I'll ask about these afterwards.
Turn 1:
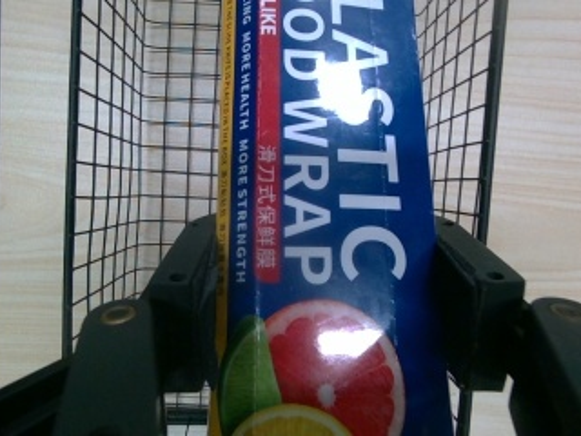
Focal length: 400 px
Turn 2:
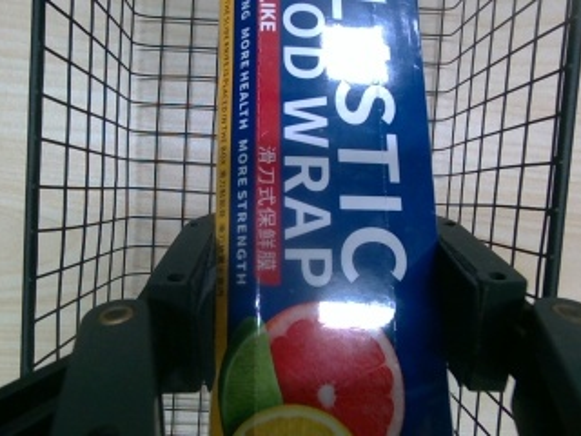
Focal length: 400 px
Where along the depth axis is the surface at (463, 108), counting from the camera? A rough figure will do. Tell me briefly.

Close to 19 cm.

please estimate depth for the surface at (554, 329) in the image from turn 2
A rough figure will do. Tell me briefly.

6 cm, roughly.

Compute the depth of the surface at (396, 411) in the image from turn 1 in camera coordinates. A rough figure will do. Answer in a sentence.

The camera is 7 cm from the surface at (396, 411) in the image from turn 1.

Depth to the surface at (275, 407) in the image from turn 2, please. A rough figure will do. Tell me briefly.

7 cm or so.

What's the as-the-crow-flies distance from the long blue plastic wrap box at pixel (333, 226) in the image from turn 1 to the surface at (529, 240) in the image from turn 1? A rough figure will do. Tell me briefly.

Estimated: 20 cm.

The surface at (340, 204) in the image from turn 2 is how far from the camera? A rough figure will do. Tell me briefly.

About 8 cm.

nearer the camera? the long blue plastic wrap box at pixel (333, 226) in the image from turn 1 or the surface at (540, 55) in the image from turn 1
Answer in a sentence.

The long blue plastic wrap box at pixel (333, 226) in the image from turn 1 is closer to the camera.

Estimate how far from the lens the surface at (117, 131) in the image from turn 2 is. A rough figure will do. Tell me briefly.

Somewhere near 17 cm.

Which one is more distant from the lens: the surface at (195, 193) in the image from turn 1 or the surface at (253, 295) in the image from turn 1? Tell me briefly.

Probably the surface at (195, 193) in the image from turn 1.

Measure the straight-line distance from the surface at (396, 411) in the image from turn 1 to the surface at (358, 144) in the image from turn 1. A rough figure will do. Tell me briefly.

Somewhere around 5 cm.

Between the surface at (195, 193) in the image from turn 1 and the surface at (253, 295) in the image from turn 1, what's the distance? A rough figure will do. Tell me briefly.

approx 15 cm

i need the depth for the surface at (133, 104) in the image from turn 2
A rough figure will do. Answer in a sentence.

It's about 18 cm away.

